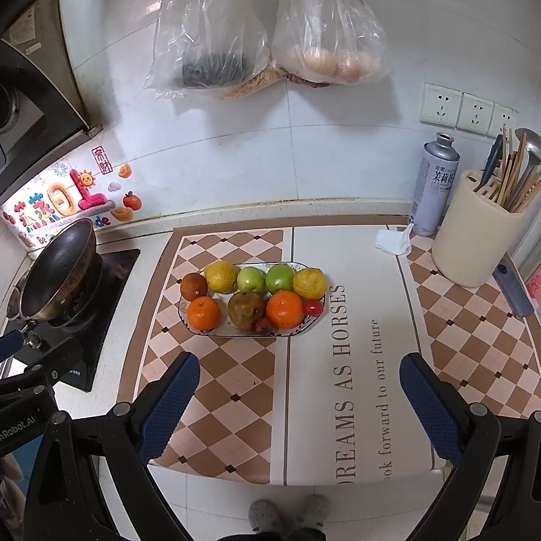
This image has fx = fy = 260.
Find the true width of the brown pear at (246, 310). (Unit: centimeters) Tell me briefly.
Somewhere near 6.1 centimeters.
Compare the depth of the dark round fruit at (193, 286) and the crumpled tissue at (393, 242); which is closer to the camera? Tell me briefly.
Going with the dark round fruit.
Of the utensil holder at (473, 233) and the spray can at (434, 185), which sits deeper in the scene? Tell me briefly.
The spray can is deeper.
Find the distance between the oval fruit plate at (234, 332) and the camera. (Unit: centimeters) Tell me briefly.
That's 43.8 centimeters.
